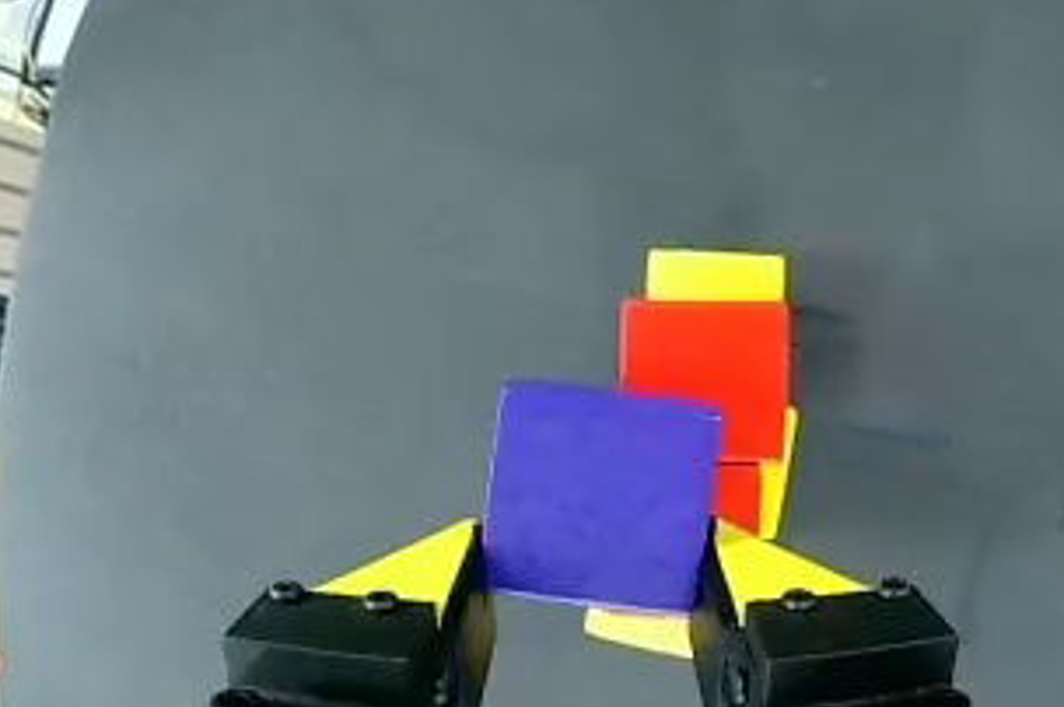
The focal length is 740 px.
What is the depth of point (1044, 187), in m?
0.238
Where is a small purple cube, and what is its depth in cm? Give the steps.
Location: (600, 488)
Edge pixels: (492, 482), (707, 510)
Span in the image = √((707 − 492)² + (510 − 482)²) = 217 px
True span ≈ 2.8 cm
Distance = focal length × true span / span in the image = 740 × 2.8 / 217 = 9.5 cm
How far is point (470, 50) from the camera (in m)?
0.273
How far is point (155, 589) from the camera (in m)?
0.264
